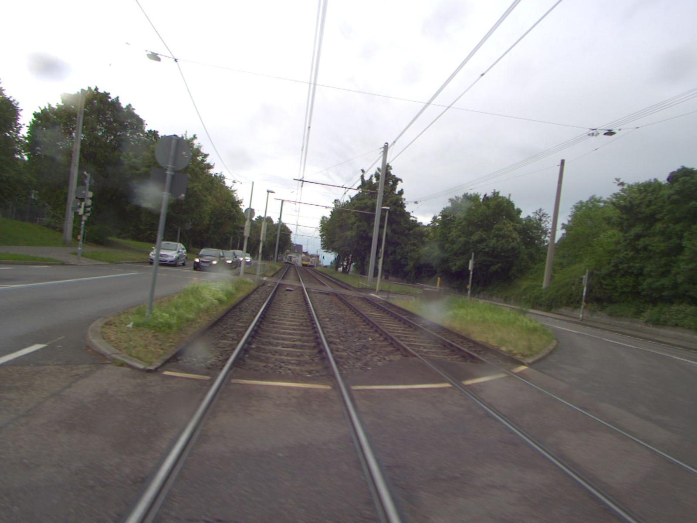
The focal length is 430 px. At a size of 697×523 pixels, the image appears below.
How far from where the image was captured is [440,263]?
2068 inches

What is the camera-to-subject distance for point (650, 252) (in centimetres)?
2822

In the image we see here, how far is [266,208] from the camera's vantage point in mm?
25744

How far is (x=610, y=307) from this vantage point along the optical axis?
93.6 ft

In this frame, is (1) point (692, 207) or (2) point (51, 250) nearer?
(1) point (692, 207)

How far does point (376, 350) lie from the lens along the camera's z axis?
9048 millimetres

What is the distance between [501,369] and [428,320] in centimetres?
693

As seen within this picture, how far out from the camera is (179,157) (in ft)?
25.2

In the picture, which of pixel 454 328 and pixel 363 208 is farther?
pixel 363 208

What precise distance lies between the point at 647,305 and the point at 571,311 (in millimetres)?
5870

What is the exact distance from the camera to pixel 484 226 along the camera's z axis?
45.8 meters

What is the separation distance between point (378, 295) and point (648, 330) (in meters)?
16.3

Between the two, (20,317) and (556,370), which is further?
(556,370)

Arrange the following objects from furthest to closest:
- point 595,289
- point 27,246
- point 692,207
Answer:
point 595,289 → point 27,246 → point 692,207

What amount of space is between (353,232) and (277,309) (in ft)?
97.5

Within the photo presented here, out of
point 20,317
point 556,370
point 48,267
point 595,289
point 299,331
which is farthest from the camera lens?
point 595,289

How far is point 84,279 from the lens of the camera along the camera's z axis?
48.4 feet

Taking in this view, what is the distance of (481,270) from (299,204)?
864 inches

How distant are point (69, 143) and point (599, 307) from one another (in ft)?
142

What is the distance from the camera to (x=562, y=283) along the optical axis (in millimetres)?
33512

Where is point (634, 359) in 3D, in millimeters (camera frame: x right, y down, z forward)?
(7797, 2576, 11548)

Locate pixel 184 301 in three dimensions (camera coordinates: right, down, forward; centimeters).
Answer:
(-368, 87, 973)

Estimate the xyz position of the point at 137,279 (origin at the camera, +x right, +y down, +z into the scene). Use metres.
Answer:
(-8.52, 0.70, 17.46)
